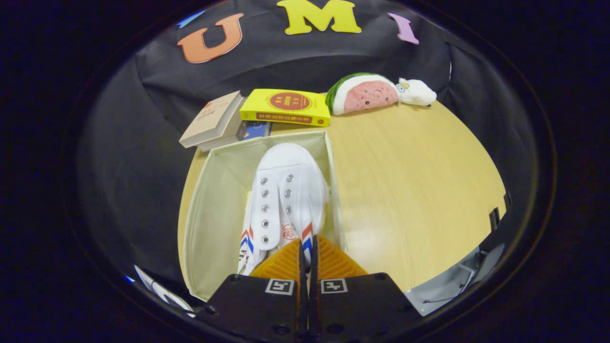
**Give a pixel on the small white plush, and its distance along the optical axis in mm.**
417,92, 406 mm

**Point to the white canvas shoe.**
286,191

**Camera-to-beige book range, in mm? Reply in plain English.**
366 mm.

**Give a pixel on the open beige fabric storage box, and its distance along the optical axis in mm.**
209,200, 196 mm

